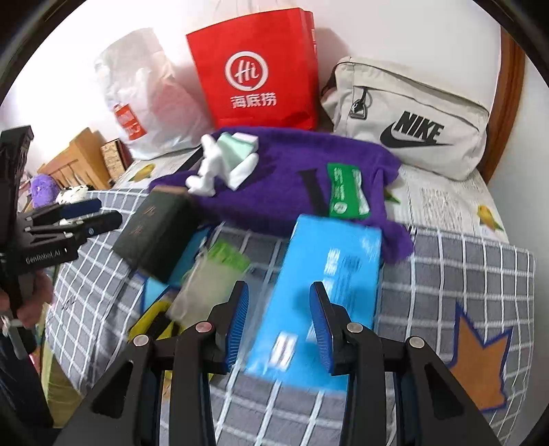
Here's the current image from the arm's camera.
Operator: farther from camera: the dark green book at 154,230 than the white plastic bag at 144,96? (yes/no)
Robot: No
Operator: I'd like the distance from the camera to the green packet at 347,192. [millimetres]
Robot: Around 288 millimetres
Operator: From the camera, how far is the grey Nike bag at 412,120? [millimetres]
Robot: Around 268 millimetres
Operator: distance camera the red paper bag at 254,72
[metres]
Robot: Around 0.304 metres
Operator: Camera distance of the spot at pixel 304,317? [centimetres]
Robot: Around 15.2 centimetres
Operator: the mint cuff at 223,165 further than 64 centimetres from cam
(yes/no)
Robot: No
